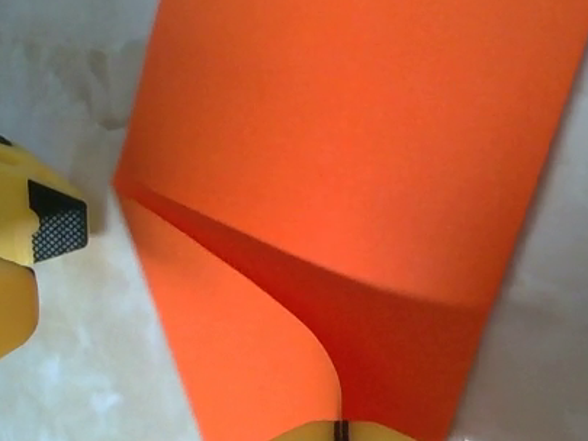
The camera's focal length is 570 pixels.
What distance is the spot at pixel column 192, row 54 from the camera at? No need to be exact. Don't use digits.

Fourteen centimetres

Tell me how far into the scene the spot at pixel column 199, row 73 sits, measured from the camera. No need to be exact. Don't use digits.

Fourteen centimetres

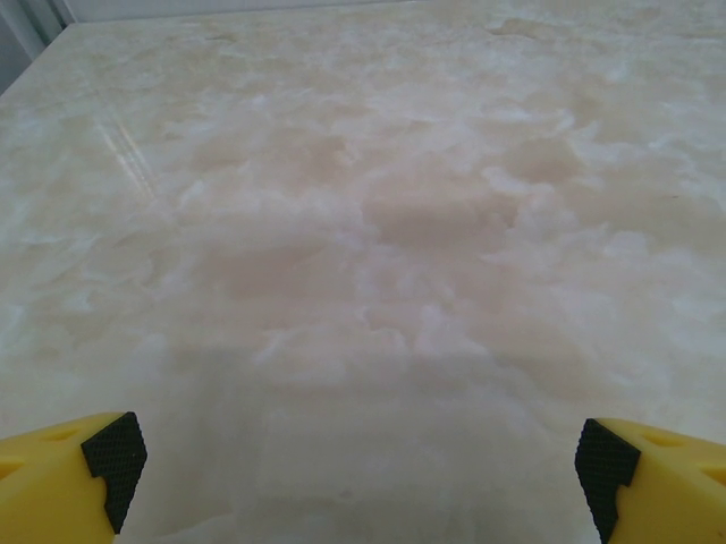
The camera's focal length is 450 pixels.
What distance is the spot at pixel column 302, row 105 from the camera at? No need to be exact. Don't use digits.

Twenty-seven centimetres

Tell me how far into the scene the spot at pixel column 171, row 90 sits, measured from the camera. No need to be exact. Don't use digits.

Thirty centimetres

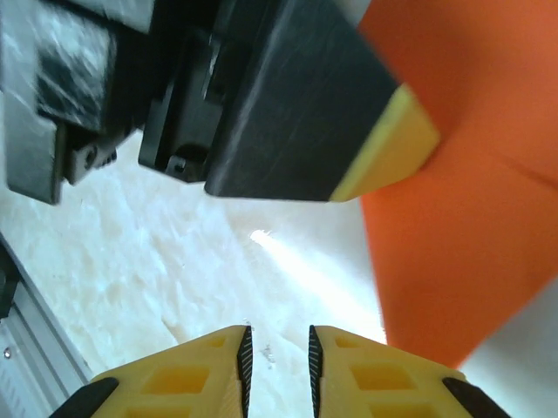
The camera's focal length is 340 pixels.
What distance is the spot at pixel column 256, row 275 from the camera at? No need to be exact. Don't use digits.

Sixteen centimetres

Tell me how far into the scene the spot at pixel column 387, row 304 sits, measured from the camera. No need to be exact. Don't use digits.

Thirteen centimetres

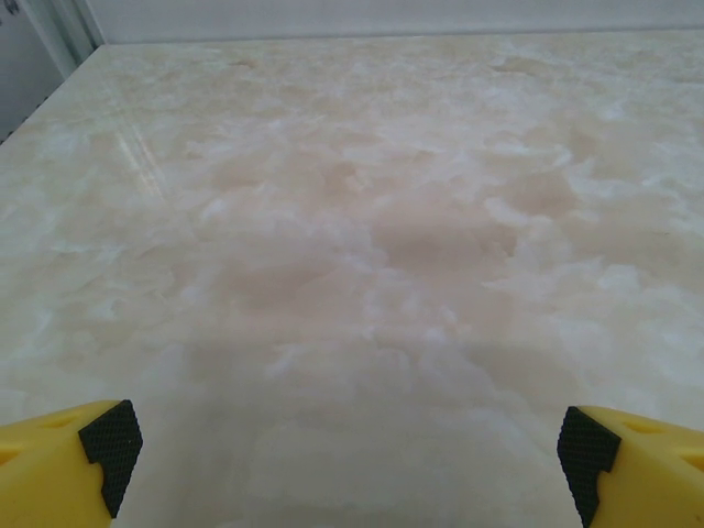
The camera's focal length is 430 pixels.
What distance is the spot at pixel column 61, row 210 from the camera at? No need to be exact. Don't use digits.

Twenty-five centimetres

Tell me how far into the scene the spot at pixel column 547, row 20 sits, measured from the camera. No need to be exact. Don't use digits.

Thirty-six centimetres

